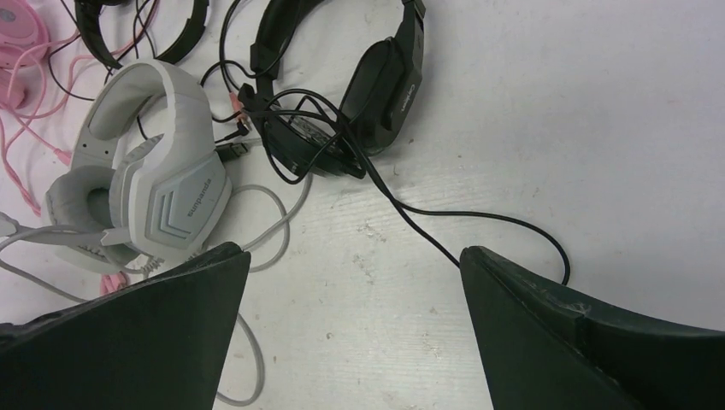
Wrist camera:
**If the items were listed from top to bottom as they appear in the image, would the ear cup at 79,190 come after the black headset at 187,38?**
yes

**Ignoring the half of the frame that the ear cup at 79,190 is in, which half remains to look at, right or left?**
right

